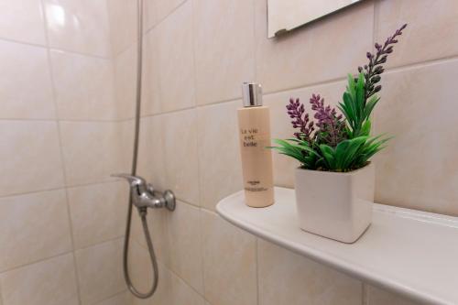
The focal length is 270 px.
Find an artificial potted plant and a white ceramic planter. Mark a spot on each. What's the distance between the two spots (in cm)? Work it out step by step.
Artificial potted plant: at (339, 153), depth ~ 29.8 cm
White ceramic planter: at (335, 202), depth ~ 30.4 cm
Offset in the image plane ~ 5.6 cm
Depth offset = 30.4 - 29.8 = 0.6 cm
Total distance = sqrt(offset in the image plane**2 + depth offset**2) = sqrt(5.6**2 + 0.6**2) = 5.6 cm
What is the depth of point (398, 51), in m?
0.34
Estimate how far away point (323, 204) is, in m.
0.31
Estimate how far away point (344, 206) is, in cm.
30.1
